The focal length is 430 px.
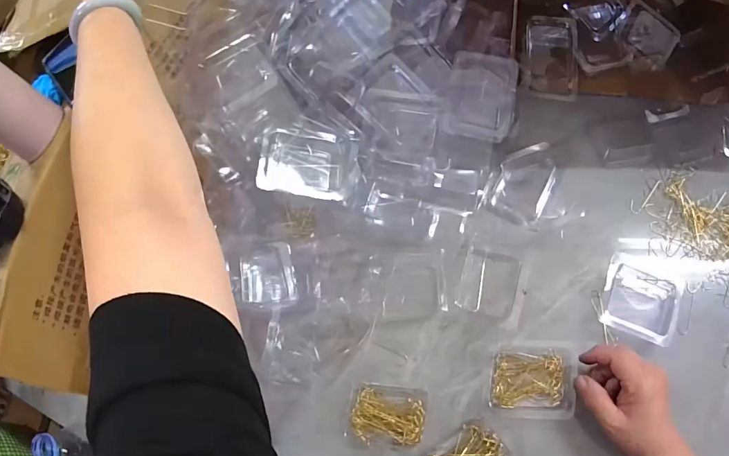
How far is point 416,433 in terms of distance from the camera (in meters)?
0.375

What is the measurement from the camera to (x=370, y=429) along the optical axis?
38.5cm

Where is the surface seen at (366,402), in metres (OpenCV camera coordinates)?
(0.005, 0.170, 0.392)

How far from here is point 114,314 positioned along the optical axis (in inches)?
6.66

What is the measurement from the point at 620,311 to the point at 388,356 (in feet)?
0.813

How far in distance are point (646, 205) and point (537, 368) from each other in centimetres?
22.7

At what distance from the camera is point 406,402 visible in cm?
38.6

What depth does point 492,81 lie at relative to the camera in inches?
18.32

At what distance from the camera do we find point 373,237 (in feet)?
1.517

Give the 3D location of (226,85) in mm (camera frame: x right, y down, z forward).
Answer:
(-149, -159, 435)

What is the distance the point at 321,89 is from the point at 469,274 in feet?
0.832

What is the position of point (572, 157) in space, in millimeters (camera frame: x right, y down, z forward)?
(251, -83, 461)

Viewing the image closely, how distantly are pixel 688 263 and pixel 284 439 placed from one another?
0.475 meters

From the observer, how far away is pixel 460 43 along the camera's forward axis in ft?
1.561

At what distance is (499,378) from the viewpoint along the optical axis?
37.7 centimetres

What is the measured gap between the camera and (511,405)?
0.362 metres
